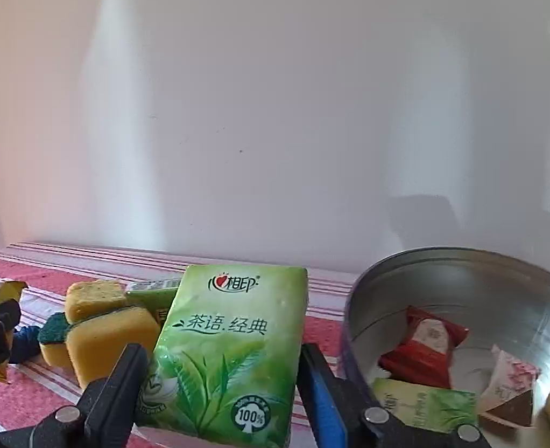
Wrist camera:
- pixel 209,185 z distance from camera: 40.6 cm.
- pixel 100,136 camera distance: 42.3 cm.
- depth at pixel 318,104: 33.9 cm.
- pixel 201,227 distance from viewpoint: 42.9 cm.
